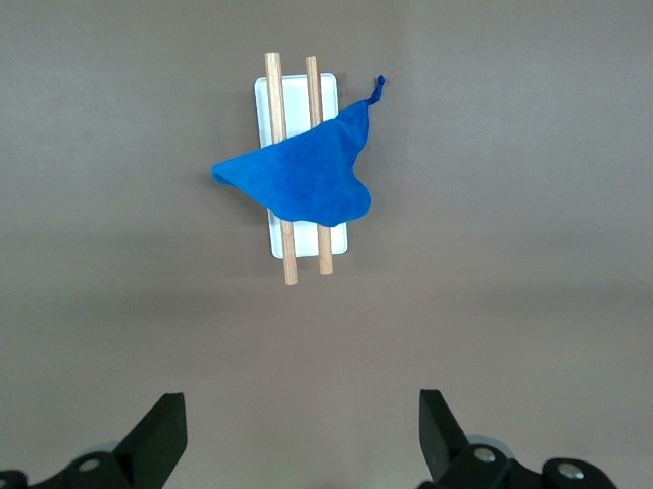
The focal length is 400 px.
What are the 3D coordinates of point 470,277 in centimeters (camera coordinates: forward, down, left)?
(58.4, 4.3, -20.9)

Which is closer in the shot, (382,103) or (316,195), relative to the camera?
(316,195)

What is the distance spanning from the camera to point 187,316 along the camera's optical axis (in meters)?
0.577

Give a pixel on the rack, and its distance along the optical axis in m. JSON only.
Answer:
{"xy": [295, 94], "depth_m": 0.517}

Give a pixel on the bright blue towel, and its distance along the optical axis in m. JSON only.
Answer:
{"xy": [297, 183], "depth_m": 0.408}

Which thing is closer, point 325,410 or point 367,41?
point 367,41

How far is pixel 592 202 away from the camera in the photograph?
0.568 m

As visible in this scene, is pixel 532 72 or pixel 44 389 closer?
pixel 532 72

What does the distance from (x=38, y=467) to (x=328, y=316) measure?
515 millimetres

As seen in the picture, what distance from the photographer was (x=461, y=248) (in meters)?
0.574

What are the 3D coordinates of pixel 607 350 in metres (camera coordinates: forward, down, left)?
(0.620, 0.162, -0.440)

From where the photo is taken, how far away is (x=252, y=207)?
1.799ft

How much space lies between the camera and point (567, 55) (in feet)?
1.721

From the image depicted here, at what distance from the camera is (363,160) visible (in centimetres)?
54.2

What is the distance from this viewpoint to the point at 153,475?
0.124 m

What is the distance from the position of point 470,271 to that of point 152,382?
50.6 cm

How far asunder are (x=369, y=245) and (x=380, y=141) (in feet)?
0.475

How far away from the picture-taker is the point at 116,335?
57.7cm

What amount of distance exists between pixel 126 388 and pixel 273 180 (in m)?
0.424
